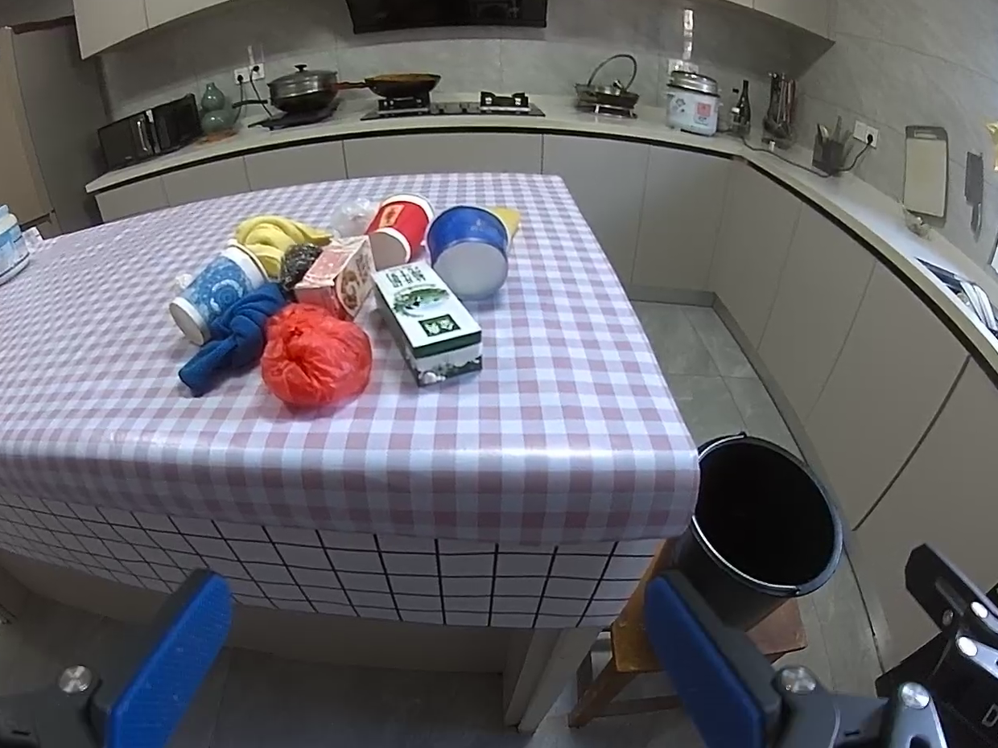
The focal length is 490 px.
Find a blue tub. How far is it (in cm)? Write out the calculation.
Location: (470, 250)
Edge pixels: (427, 250), (507, 255)
Span in the image = √((507 - 427)² + (255 - 250)²) = 80 px
True span ≈ 7.0 cm
Depth = focal length × true span / span in the image = 490 × 7.0 / 80 = 42.9 cm
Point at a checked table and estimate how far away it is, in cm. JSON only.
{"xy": [365, 449], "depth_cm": 31.6}
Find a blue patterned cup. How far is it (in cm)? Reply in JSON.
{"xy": [217, 289], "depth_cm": 40.6}
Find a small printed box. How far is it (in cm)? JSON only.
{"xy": [335, 278], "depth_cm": 40.0}
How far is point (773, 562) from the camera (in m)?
0.575
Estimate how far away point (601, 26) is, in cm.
158.2
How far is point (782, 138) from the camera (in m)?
1.633
